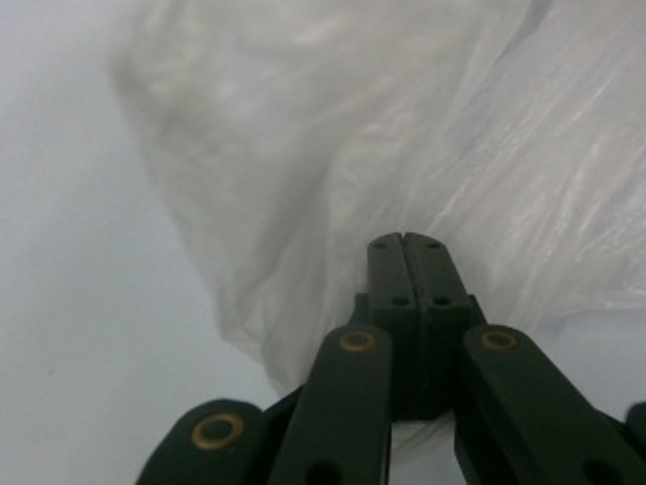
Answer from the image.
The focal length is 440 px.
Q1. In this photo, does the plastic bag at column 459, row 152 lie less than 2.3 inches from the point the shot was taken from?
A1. No.

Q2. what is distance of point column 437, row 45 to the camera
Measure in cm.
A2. 14.1 centimeters.

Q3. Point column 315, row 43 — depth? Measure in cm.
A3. 14.9 centimeters.

